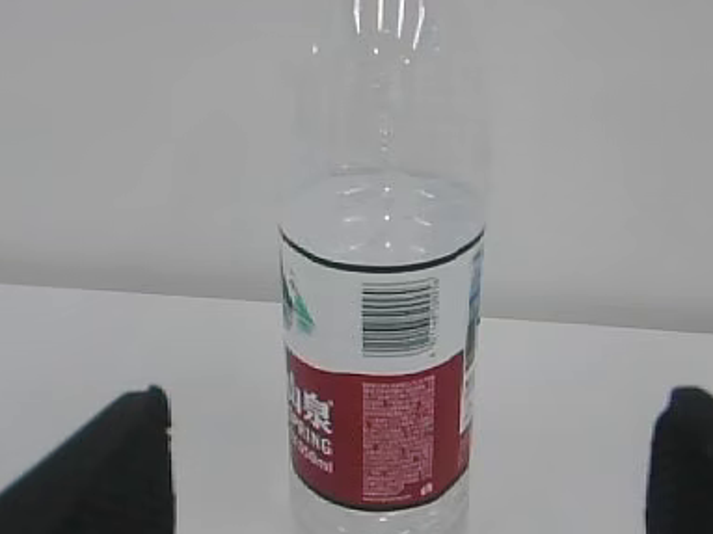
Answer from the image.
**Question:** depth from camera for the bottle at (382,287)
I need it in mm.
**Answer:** The bottle at (382,287) sits about 255 millimetres away.

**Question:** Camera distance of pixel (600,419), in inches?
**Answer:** It's about 15.3 inches away.

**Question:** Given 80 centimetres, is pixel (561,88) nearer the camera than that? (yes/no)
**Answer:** yes

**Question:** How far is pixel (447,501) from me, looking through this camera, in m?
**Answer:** Looks like 0.307 metres.

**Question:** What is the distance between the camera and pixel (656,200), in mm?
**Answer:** About 440 millimetres.

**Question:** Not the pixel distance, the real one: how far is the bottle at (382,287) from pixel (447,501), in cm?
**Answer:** About 9.2 centimetres.

